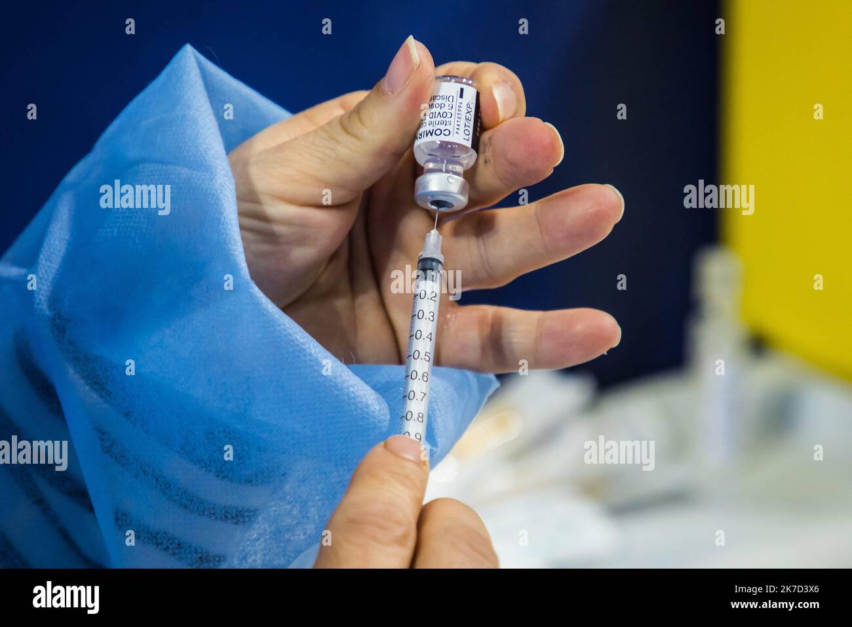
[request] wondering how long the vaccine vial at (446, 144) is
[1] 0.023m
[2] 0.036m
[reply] [2] 0.036m
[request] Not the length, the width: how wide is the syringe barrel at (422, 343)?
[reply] 0.007m
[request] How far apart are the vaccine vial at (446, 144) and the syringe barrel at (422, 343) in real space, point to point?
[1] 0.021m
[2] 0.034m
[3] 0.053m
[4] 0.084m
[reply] [3] 0.053m
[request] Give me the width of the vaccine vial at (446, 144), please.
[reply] 0.017m
